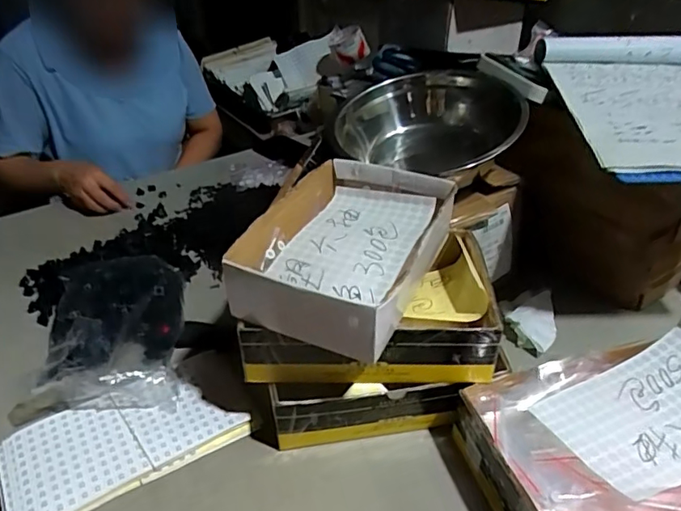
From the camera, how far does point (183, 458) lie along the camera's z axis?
0.554 m

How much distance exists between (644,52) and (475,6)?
274mm

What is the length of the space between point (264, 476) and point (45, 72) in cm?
87.4

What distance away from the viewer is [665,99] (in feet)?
2.059

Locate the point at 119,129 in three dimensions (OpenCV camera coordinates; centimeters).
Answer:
(-48.5, -27.6, 116.6)

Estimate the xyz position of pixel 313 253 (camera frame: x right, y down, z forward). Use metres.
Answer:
(-0.027, -0.002, 0.538)

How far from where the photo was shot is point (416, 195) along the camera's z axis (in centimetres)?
58.8

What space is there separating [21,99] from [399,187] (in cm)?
80.9

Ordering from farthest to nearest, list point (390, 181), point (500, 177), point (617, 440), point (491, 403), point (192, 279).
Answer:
point (192, 279)
point (500, 177)
point (390, 181)
point (491, 403)
point (617, 440)

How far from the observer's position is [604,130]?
1.867 ft

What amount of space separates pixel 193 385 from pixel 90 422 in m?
0.113

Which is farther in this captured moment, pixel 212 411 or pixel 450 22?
pixel 450 22

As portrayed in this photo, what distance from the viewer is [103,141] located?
106.0 cm

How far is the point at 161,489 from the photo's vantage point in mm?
529

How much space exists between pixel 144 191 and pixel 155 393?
51.0 centimetres

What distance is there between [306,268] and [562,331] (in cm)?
38.1

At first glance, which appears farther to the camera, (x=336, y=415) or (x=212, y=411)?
(x=212, y=411)

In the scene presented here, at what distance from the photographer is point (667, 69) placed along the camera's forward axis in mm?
684

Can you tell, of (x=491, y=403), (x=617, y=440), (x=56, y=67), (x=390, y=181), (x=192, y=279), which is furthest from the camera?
(x=56, y=67)

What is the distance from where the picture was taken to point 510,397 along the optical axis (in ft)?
1.797

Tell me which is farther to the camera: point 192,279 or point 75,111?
point 75,111

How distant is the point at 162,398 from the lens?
606mm

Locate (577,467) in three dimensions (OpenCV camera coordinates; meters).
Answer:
(0.207, 0.186, 0.465)
